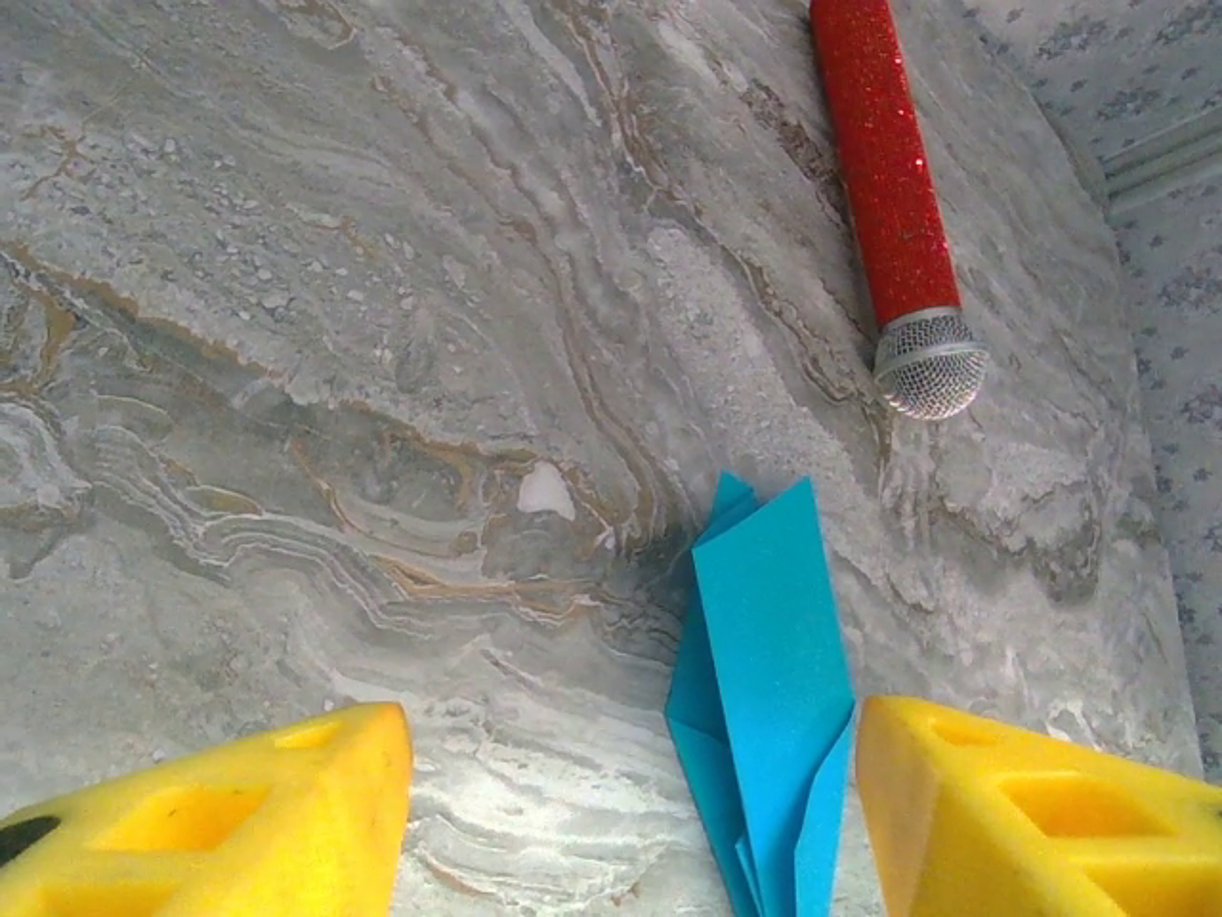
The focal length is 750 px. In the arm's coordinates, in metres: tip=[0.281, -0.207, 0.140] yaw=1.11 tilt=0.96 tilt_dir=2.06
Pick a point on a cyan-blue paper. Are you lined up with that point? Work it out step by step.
Cyan-blue paper: at (760, 692)
Spot straight below the gripper: (311, 711)
Offset right in the image ≈ 0.144 m
Offset up in the image ≈ 0.003 m
Image right, in the arm's axes = (cos(yaw), sin(yaw)) = (cos(1.11), sin(1.11)) = (0.445, 0.896)
Image up, in the arm's axes = (-sin(yaw), cos(yaw)) = (-0.896, 0.445)
Move = offset right · image right + offset up · image up = 0.144 · (0.445, 0.896) + 0.003 · (-0.896, 0.445) = (0.061, 0.130) m
Goal = tip + move = (0.281, -0.207) + (0.061, 0.130) = (0.342, -0.077) m
Distance to move = √(0.061² + 0.130²) = 0.144 m
Lined up (within 0.02 m)? 0.144 ≥ 0.02, so no
